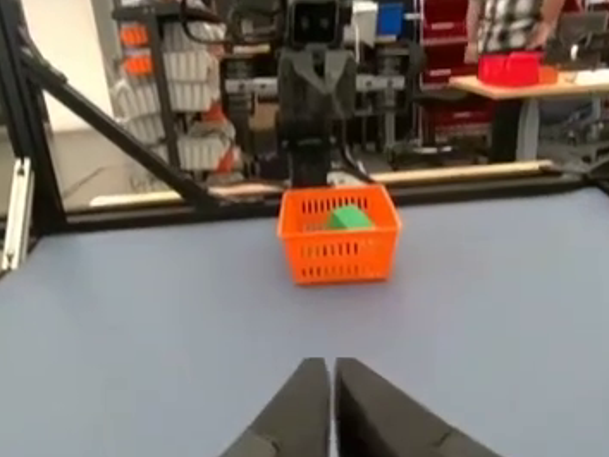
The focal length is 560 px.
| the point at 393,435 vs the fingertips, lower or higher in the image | Lower |
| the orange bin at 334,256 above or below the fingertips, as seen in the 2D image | Above |
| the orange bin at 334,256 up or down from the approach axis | Down |
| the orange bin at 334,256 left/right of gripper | Right |
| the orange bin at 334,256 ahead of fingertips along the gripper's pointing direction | 39.3 cm |
